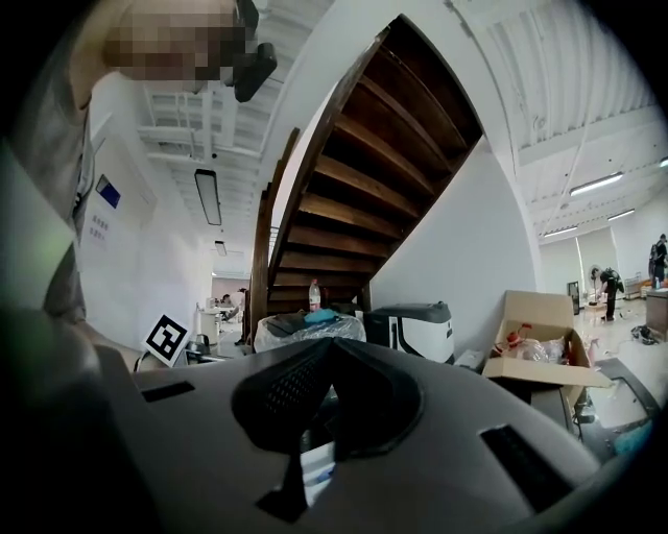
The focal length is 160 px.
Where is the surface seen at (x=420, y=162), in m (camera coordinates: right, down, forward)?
(0.696, -0.833, 1.063)

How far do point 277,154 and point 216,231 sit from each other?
2.874m

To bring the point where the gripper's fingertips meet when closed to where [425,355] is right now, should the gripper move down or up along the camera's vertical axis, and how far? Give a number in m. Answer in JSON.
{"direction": "down", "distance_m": 0.566}

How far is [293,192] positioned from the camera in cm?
96.0

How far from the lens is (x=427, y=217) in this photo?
140.3cm

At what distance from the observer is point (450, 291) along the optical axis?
1.225 m

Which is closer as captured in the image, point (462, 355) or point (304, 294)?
point (462, 355)

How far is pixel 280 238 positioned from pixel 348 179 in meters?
0.641

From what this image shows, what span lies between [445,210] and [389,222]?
0.548 m

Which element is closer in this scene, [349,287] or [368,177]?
[368,177]

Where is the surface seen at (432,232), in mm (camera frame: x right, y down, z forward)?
(948, -310, 1370)

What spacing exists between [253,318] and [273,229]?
38.44 inches

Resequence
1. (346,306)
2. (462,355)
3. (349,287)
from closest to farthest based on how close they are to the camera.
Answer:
(462,355) < (346,306) < (349,287)

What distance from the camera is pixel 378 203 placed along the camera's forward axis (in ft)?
3.958

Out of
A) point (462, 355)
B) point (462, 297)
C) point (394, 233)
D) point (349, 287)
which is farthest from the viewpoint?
point (349, 287)

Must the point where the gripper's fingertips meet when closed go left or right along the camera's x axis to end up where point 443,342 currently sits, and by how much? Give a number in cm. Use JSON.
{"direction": "right", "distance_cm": 77.3}

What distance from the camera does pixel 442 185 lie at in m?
1.229

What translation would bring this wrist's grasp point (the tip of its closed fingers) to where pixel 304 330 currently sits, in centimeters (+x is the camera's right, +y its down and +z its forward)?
(-13.0, 24.4, 56.5)

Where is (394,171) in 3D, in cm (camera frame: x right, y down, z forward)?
(43.7, -68.4, 102.8)

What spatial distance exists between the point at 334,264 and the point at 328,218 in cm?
59.5

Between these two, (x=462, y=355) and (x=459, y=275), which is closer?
(x=462, y=355)

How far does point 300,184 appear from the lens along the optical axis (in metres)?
0.871

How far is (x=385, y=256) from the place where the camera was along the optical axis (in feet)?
5.677

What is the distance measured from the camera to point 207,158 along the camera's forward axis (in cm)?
94.9

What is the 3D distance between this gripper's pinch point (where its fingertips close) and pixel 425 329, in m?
1.112

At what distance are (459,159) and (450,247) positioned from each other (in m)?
0.832

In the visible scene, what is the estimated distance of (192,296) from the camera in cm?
296.8
